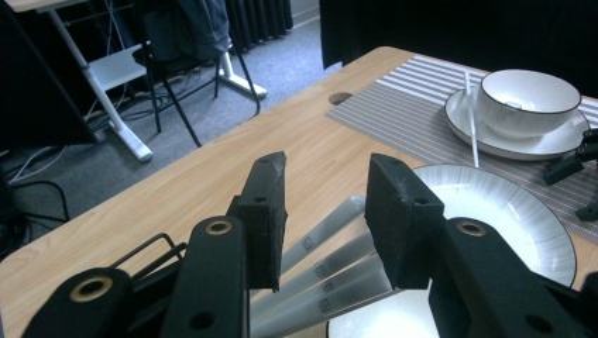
Along the camera's viewing axis, pixel column 23, row 180 is 151.2 centimeters out.
The actual distance between pixel column 274, row 126 and pixel column 514, row 173 is close to 35.9 centimeters.
The depth of pixel column 272, row 64 exceeds that of pixel column 17, row 61 by 99.1 centimeters.
From pixel column 305, row 162 to pixel column 418, row 311 it is 24.6 centimeters.
Between pixel column 305, row 162 and pixel column 274, row 126, the one closer to the camera is pixel column 305, row 162.
The camera is separated from pixel column 418, row 311 by 27.7 centimeters.
